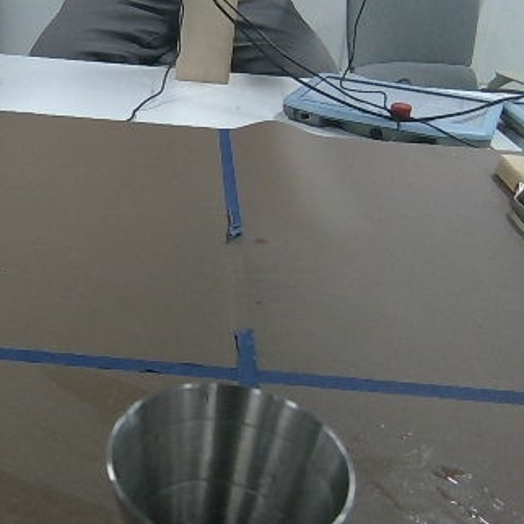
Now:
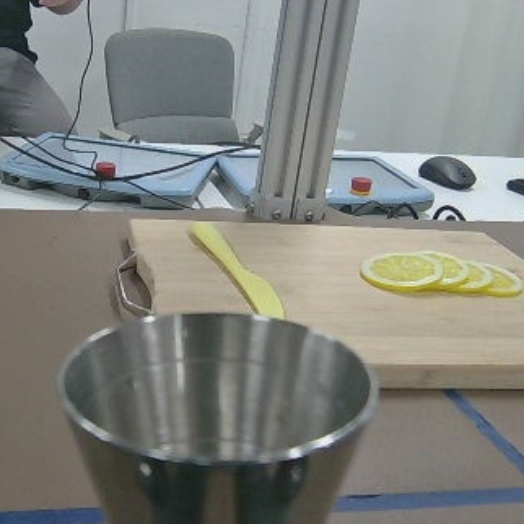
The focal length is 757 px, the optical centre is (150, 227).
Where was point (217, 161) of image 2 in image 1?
[504, 108]
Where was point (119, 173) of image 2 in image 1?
[414, 114]
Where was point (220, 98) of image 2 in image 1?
[461, 45]
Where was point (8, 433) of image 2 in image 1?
[490, 331]
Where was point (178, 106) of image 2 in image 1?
[415, 52]
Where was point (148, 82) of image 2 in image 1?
[388, 26]
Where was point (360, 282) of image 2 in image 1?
out of view
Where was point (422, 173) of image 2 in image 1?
out of view
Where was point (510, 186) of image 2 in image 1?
out of view
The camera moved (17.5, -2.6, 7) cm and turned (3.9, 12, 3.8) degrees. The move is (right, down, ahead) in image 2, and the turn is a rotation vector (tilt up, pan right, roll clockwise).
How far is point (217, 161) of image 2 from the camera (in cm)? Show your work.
In image 1: (504, 108)
Lens distortion: small
Corrected for the turn = (504, 108) rotated by (-3.9, -12, -3.8) degrees = (317, 150)
Shift in x = 317 - 217 = 100 px
Pixels from centre = 317 - 150 = 167 px
Depth = (focal length · move right - pixels from centre · move ahead) / shift = (757 · 17.5 - 167 · 7) / 100 = (13247.5 - 1169) / 100 = 12078.5 / 100 = 120.8 cm
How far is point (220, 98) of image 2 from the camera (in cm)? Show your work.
In image 1: (461, 45)
Lens distortion: small
Corrected for the turn = (461, 45) rotated by (-3.9, -12, -3.8) degrees = (275, 94)
Shift in x = 275 - 220 = 55 px
Pixels from centre = 275 - 150 = 125 px
Depth = (focal length · move right - pixels from centre · move ahead) / shift = (757 · 17.5 - 125 · 7) / 55 = (13247.5 - 875) / 55 = 12372.5 / 55 = 225.0 cm
